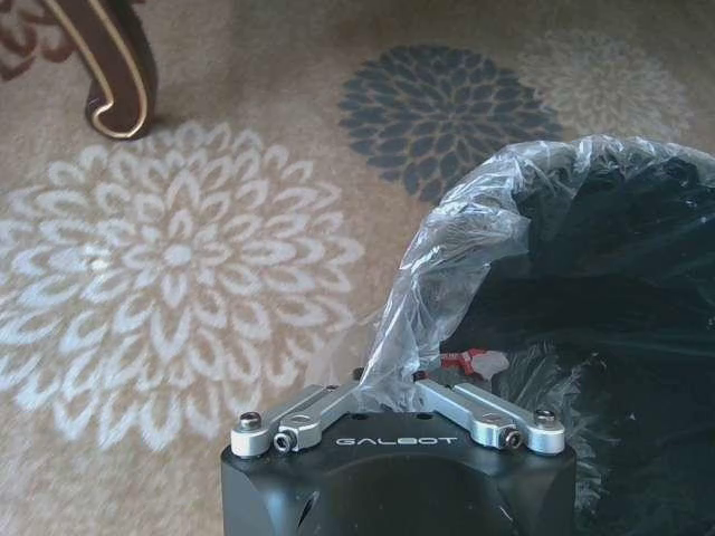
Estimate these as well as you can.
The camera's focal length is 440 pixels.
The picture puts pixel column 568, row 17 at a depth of 0.917 metres.
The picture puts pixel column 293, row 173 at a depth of 0.624 metres.
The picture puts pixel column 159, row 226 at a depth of 0.556 metres.
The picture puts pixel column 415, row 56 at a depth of 0.787 metres.
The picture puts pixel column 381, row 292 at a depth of 0.558 metres.
